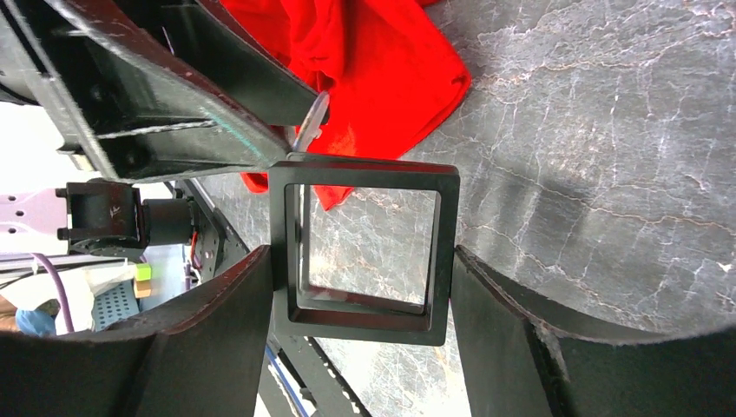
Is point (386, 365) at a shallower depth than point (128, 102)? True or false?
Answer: false
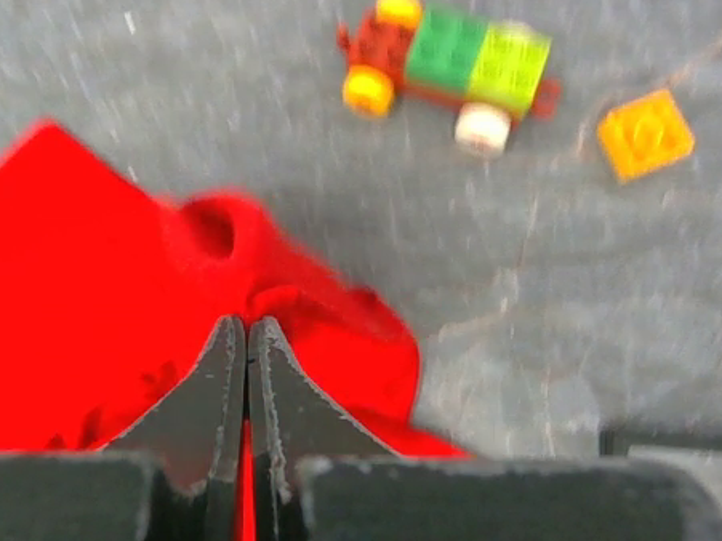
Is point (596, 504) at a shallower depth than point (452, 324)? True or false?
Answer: true
